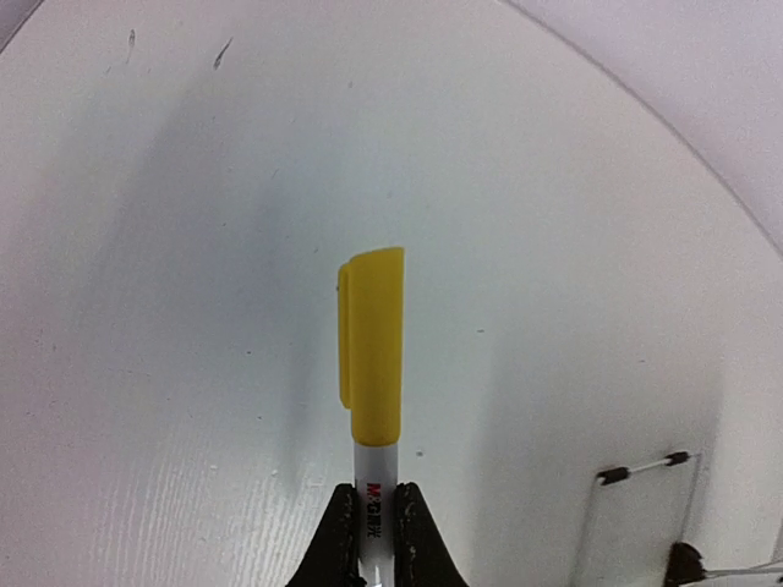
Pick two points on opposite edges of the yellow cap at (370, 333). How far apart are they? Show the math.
Actual size ≈ 4.1 cm
Endpoints: (370, 252), (370, 445)
Size in the image = 445 - 252 = 193 px
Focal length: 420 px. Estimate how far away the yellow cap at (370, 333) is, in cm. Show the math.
Depth = focal length × actual size / size in the image = 420 × 4.1 / 193 = 8.9 cm
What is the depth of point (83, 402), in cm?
16.6
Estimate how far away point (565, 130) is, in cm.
30.4
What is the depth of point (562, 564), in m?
0.238
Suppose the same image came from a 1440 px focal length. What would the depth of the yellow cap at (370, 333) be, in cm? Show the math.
Depth = focal length × actual size / size in the image = 1440 × 4.1 / 193 = 30.6 cm
